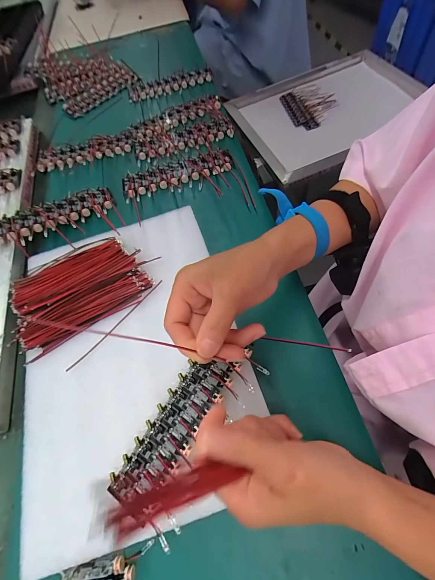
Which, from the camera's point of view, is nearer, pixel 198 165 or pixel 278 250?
pixel 278 250

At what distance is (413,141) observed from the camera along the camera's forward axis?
0.755 feet

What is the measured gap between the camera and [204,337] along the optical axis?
189 mm

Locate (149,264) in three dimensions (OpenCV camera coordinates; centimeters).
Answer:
(-7.8, -2.9, 32.3)

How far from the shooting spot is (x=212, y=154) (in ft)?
1.353

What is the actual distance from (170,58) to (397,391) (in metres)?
0.853

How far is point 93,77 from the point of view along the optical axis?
1.917 ft

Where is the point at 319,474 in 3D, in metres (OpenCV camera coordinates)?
(0.055, 0.100, 0.153)

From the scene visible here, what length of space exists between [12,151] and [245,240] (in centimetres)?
41.9

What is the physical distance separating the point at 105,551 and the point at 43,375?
0.158 metres

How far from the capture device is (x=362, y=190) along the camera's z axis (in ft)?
0.926

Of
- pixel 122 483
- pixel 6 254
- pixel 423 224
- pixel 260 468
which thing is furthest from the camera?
pixel 6 254

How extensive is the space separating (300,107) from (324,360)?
87.2 cm

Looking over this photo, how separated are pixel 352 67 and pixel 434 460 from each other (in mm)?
1160

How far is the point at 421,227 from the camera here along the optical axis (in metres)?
0.202

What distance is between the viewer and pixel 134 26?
77.1 cm

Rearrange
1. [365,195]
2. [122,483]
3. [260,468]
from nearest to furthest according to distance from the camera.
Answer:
[260,468], [122,483], [365,195]

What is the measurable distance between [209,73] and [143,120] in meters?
0.154

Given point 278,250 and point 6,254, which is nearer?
point 278,250

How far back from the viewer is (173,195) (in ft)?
1.259

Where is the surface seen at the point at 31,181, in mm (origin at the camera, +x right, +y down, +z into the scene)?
(-289, -169, 438)

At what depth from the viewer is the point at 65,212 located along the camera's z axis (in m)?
0.389

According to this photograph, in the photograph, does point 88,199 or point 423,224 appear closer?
point 423,224
